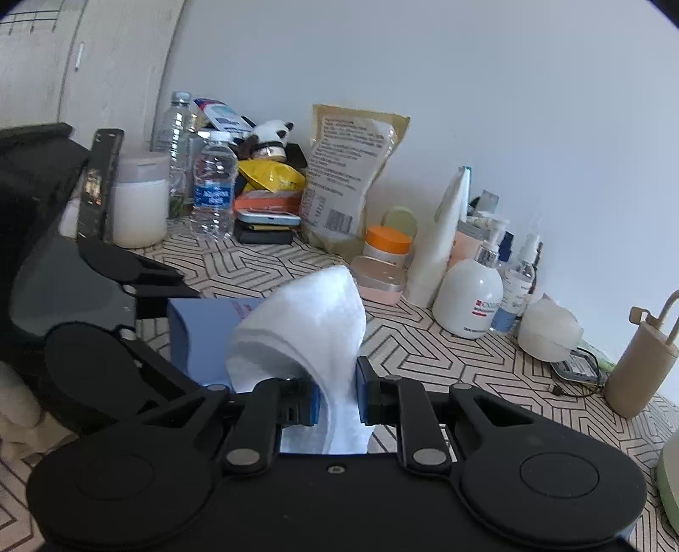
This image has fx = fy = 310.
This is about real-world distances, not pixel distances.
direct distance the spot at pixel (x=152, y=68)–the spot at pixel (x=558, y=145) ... 117.7 centimetres.
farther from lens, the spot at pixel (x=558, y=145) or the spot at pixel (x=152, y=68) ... The spot at pixel (x=152, y=68).
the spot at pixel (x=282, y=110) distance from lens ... 60.8 centimetres.
